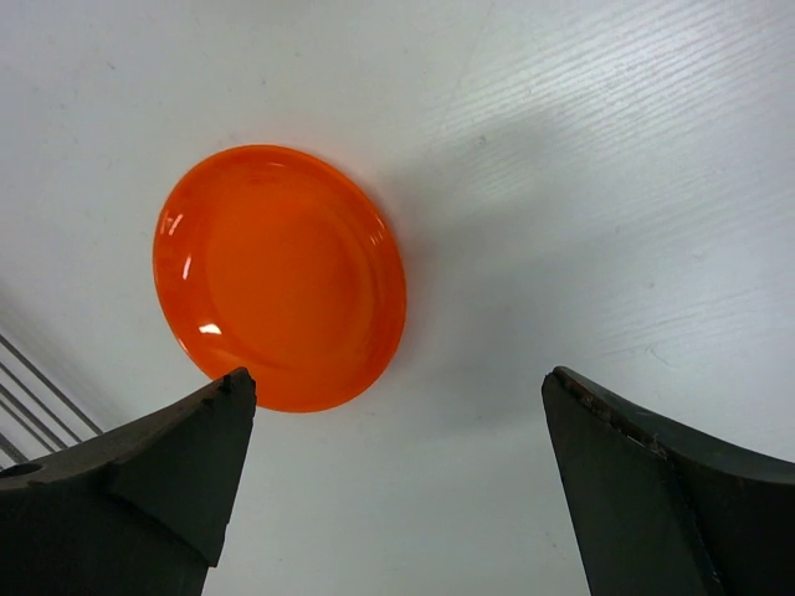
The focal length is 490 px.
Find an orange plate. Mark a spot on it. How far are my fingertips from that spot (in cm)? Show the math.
Where the fingertips would meet: pixel (396, 380), depth: about 14.9 cm
Orange plate: pixel (280, 279), depth: about 27.1 cm
Forward = object depth - fingertip depth = 27.1 - 14.9 = 12.2 cm
Right of the fingertips: about -6.7 cm
Down from the fingertips: about -3.7 cm
Distance = sqrt(forward^2 + right^2 + down^2) = sqrt(12.2^2 + (-6.7)^2 + (-3.7)^2) = 14.4 cm
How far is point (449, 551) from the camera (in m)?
0.305
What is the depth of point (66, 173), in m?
0.291
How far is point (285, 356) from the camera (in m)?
0.285
